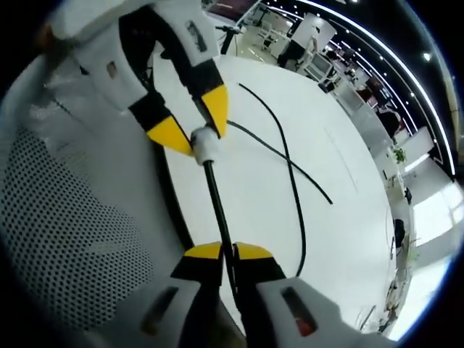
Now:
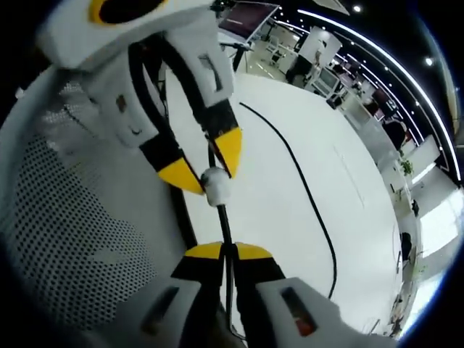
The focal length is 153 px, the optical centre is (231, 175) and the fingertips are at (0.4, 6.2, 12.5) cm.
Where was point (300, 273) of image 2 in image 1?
[290, 259]
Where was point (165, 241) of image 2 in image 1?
[156, 225]
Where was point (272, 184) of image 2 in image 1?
[260, 163]
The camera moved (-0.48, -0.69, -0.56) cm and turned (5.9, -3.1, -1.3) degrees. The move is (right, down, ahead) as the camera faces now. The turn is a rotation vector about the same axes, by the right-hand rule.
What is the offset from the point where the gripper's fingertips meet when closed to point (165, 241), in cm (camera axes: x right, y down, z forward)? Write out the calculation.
Same point in image 1: (156, 225)
Lens distortion: too large to triangulate
Estimated depth: about 19.8 cm
Right of the camera: about -9.8 cm
Down from the camera: about 9.7 cm
From the fingertips = (right, down, depth) - fingertips = (-9.8, 9.7, 19.8) - (0.4, 6.2, 12.5) = (-10.2, 3.5, 7.3) cm
Between the fingers? no
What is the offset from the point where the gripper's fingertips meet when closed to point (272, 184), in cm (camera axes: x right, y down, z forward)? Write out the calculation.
Same point in image 1: (260, 163)
Lens distortion: small
Without the rotation = (260, 163) rotated by (-5.9, 3.1, 1.3) degrees = (269, 179)
Shift in y = 179 - 184 = -5 px, too small to triangulate
Estimated depth: about 31.1 cm
Right of the camera = (x - centre x) * depth / focal length = (272 - 231) * 31.1 / 153 = 8.3 cm
Down from the camera = (y - centre y) * depth / focal length = (184 - 175) * 31.1 / 153 = 1.8 cm
From the fingertips = (right, down, depth) - fingertips = (8.3, 1.8, 31.1) - (0.4, 6.2, 12.5) = (7.9, -4.4, 18.6) cm
Between the fingers? no
